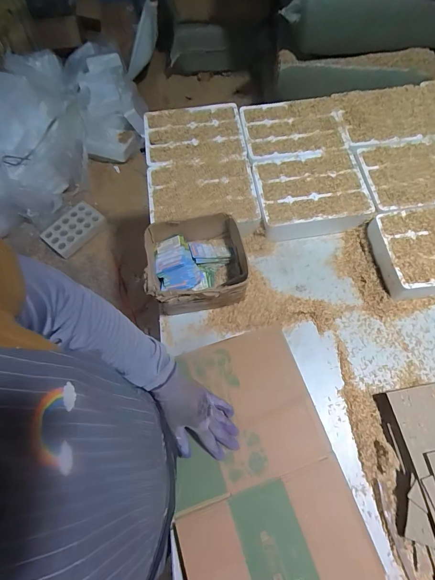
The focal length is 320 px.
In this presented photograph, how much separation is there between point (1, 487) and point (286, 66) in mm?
1738

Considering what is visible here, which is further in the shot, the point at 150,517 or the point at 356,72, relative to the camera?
the point at 356,72

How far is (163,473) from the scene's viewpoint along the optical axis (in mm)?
438

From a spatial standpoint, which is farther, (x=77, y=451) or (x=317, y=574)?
(x=317, y=574)

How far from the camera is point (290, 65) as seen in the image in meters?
1.440

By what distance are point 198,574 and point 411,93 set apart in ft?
3.671

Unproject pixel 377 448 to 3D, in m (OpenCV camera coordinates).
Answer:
(0.285, 0.281, 0.577)

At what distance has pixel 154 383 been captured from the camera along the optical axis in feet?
1.575

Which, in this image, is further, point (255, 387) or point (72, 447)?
point (255, 387)

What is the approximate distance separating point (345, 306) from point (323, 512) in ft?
1.249

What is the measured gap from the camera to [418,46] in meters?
1.353

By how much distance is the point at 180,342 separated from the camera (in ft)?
2.177

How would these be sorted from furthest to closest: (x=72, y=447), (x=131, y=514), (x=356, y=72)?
(x=356, y=72) → (x=131, y=514) → (x=72, y=447)

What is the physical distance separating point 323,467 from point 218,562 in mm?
220

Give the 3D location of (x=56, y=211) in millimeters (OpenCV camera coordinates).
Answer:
(-840, -411, 1696)

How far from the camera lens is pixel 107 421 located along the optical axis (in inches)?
12.60

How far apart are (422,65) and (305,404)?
63.80 inches

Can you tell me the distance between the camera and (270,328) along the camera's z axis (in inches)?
25.69

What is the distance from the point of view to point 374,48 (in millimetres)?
1374

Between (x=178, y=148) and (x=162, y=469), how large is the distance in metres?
0.688

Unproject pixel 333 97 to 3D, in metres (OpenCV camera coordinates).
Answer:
(0.298, -0.495, 0.835)

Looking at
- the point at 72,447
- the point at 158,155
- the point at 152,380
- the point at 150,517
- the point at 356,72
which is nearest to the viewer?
the point at 72,447

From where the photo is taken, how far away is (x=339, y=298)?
0.706 m
